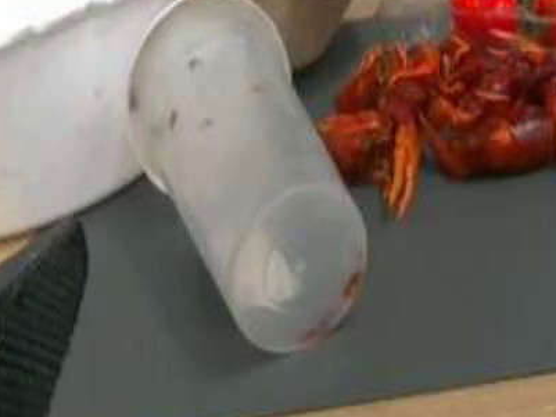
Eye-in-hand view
Which of the point at column 548, row 129 or the point at column 74, row 410 is the shorter distance from the camera?
The point at column 74, row 410
Which of the point at column 151, row 128 or the point at column 384, row 92 is the shorter distance from the camera?
The point at column 151, row 128
Which of the point at column 269, row 413 or the point at column 172, row 162 is the shorter distance from the camera?
The point at column 269, row 413
Is the point at column 182, row 189 less than 60 cm from the camera?
Yes
